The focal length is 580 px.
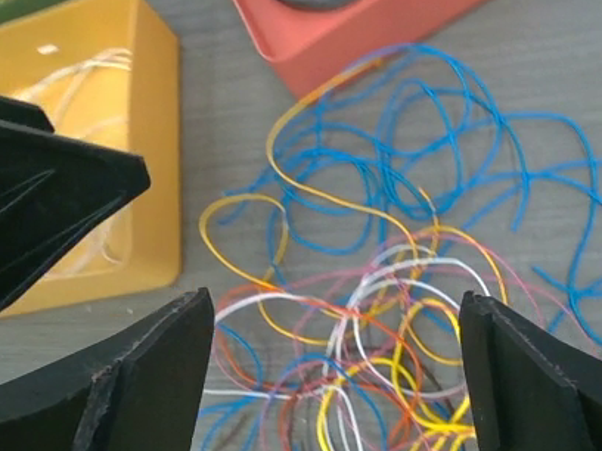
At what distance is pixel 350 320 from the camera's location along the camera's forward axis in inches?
13.11

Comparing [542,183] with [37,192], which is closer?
[37,192]

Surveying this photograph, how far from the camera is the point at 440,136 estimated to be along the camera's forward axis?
35.6 cm

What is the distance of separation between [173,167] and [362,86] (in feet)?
0.459

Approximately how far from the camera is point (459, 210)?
0.338 m

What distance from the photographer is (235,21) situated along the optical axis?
440mm

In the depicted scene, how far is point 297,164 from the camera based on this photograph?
386 millimetres

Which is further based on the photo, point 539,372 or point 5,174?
point 5,174

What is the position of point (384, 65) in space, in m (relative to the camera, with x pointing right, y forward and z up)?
(0.056, 0.384, 0.106)

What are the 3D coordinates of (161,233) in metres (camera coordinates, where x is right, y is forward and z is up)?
(-0.088, 0.375, -0.005)

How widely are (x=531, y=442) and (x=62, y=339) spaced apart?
1.240 ft

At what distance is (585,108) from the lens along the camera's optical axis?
0.329 metres

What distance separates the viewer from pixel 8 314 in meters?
0.427

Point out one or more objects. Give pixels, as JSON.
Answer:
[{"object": "cables", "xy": [374, 378]}]

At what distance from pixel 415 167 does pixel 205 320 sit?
0.239 meters

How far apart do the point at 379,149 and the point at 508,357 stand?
265mm

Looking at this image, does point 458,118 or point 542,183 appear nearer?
point 542,183

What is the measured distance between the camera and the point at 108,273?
347 mm
